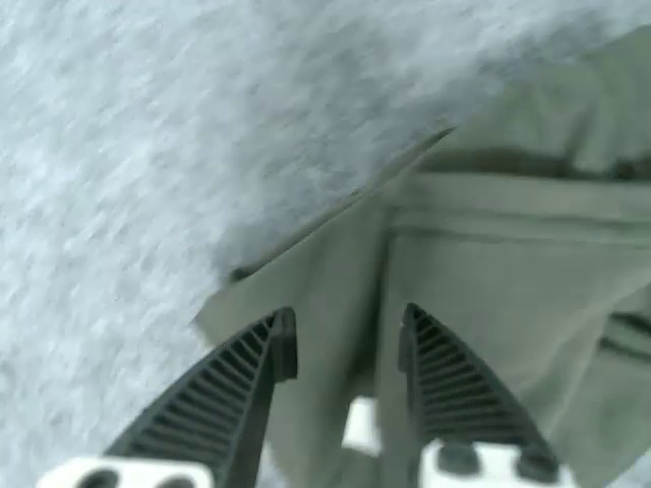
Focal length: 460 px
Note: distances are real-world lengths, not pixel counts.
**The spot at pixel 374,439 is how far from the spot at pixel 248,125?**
Just about 12.8 centimetres.

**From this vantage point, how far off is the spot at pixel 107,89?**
About 18.8 centimetres.

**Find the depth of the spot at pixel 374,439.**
Looks like 16.1 centimetres.

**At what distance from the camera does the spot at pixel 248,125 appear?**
I'd estimate 18.5 centimetres.

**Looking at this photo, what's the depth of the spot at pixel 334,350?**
The spot at pixel 334,350 sits about 15.8 centimetres away.

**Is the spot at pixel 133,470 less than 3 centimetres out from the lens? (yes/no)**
no

